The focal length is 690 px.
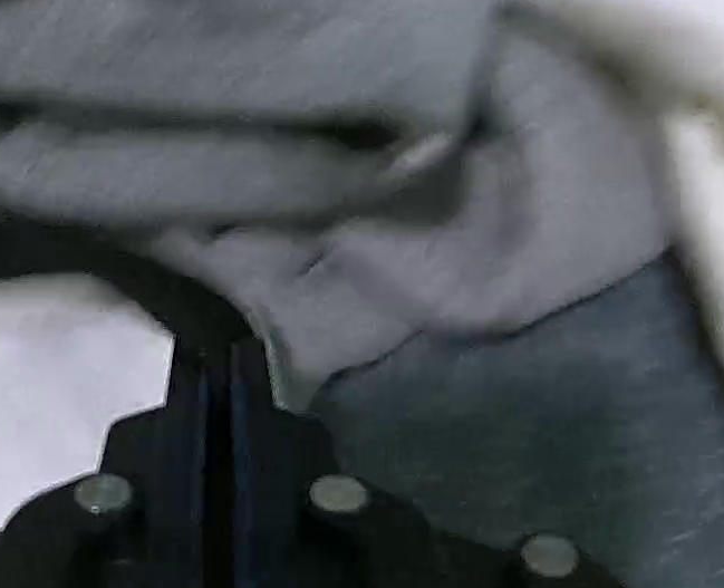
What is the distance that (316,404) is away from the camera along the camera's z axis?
0.555 ft

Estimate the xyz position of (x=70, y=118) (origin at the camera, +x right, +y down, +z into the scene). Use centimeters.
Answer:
(-7.2, -4.3, 15.6)

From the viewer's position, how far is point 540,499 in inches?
6.48

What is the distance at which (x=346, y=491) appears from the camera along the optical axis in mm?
96

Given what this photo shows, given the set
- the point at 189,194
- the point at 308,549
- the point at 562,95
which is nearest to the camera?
the point at 308,549

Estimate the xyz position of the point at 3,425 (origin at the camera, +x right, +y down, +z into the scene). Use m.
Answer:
(-0.087, 0.036, 0.154)

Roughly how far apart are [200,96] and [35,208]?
0.183 feet

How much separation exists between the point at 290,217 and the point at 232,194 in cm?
1.4

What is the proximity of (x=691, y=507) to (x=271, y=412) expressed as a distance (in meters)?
0.123

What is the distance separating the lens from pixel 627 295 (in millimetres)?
185

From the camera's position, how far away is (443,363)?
0.175m

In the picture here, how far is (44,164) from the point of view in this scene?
0.158 m

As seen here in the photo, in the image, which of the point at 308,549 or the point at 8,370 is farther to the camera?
the point at 8,370

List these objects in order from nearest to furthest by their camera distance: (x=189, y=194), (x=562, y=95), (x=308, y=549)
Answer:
(x=308, y=549)
(x=189, y=194)
(x=562, y=95)

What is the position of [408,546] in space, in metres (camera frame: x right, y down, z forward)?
(0.007, 0.033, 0.086)

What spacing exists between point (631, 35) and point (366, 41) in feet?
0.239

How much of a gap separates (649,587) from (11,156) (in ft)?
0.661

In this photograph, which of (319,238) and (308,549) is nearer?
(308,549)

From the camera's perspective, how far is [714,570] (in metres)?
0.159

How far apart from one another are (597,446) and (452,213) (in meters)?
0.073

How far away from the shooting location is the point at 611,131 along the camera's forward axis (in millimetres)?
180

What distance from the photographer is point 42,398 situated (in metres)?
0.158

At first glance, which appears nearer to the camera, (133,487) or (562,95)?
(133,487)
